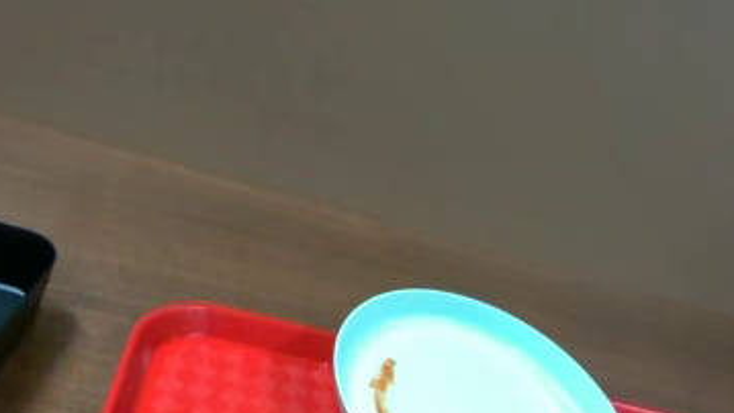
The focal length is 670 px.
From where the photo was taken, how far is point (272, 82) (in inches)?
22.45

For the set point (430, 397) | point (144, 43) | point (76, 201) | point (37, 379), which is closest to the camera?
point (37, 379)

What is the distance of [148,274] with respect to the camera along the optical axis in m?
0.429

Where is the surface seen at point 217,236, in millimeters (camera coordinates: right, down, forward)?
(-115, 23, 505)

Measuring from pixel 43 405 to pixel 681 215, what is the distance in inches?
23.32

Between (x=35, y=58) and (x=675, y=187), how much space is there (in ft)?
1.917

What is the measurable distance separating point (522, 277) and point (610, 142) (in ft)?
0.472

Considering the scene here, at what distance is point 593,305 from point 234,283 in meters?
0.354

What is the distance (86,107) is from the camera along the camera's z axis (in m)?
0.564

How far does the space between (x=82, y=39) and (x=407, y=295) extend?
1.122 feet

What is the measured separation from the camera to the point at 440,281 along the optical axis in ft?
1.856

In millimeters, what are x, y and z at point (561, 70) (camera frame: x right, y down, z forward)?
(163, -114, 590)

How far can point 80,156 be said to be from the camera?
546 mm

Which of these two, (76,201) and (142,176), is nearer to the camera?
(76,201)

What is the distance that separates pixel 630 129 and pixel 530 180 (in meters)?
0.096

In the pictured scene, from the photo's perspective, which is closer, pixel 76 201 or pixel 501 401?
pixel 501 401

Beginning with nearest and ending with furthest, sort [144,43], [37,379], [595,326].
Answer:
[37,379]
[144,43]
[595,326]

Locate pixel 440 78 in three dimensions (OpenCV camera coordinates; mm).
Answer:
(61, -107, 584)

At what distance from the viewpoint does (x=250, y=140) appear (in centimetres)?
59.1

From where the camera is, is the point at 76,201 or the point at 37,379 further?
the point at 76,201

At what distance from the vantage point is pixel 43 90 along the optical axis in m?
0.554

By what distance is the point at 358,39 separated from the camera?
562mm

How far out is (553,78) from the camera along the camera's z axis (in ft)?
1.942
